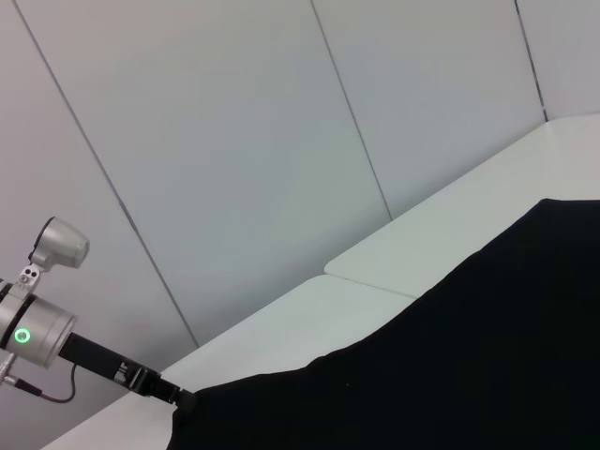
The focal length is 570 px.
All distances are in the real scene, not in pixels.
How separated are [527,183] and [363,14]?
368 mm

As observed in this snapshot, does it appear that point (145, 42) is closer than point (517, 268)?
No

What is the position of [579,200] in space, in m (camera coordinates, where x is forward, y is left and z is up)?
(0.748, -0.357, 0.035)

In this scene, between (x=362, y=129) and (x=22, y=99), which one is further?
(x=362, y=129)

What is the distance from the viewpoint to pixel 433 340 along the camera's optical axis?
576 mm

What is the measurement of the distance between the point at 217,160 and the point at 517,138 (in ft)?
1.935

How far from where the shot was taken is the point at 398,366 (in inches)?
22.07

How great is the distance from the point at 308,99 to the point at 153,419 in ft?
1.681

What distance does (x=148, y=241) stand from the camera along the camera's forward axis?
32.17 inches

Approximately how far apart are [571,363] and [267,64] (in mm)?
589

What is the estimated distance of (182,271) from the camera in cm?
84.4

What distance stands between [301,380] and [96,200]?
0.384 metres

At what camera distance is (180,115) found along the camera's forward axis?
808mm

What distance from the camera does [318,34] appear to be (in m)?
0.880

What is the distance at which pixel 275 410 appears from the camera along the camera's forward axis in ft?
1.884

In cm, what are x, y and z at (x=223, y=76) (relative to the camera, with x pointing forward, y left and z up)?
(82.6, 11.9, 21.8)

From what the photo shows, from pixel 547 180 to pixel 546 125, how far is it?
28.5 cm

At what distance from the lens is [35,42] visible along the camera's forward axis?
718 mm

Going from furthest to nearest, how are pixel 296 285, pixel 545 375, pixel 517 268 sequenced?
pixel 296 285 → pixel 517 268 → pixel 545 375

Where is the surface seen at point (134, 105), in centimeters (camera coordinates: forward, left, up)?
(78.0, 23.3, 16.5)

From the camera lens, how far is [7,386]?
746 mm

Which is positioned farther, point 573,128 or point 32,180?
point 573,128

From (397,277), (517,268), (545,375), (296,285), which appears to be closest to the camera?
(545,375)
